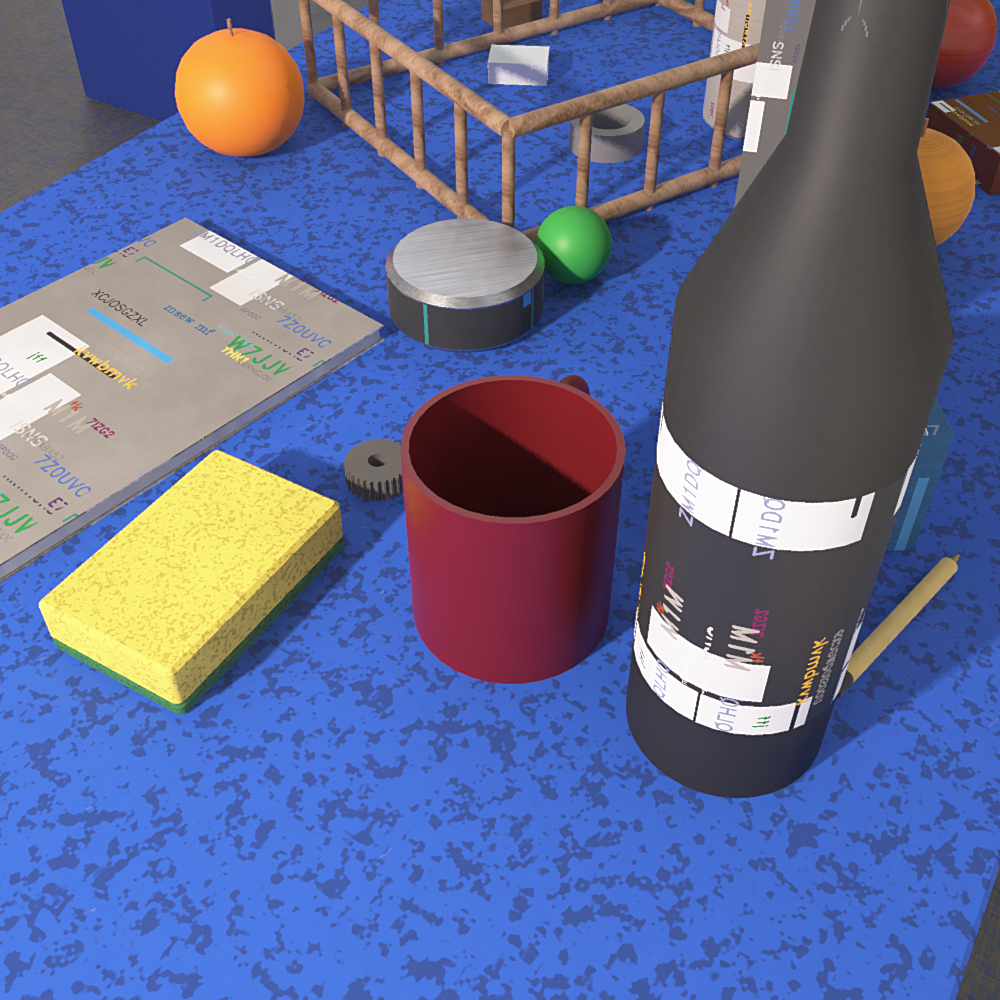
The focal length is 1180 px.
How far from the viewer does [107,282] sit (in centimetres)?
65.3

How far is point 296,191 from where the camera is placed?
2.442 ft

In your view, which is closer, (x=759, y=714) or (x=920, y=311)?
(x=920, y=311)

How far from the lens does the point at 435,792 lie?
43.1cm

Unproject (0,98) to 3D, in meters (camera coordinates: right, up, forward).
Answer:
(-1.130, 0.909, 2.660)

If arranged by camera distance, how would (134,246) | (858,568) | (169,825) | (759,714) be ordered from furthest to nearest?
(134,246), (169,825), (759,714), (858,568)

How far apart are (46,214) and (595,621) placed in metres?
0.467

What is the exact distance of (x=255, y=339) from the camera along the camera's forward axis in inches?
24.21

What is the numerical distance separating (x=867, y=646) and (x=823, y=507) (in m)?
0.165

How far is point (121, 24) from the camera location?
245.9 centimetres

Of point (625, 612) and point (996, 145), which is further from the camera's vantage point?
point (996, 145)

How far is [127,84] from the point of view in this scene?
256.2 cm

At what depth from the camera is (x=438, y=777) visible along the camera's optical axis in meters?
0.435

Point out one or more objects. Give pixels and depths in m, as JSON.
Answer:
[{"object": "block", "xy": [518, 65], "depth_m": 0.845}, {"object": "can", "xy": [465, 285], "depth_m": 0.606}]

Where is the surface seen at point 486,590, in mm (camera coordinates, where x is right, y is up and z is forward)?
(-5, -33, 429)

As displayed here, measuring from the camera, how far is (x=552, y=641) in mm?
452

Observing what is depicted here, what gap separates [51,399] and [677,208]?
1.269 ft

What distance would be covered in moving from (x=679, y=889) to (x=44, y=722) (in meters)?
0.247
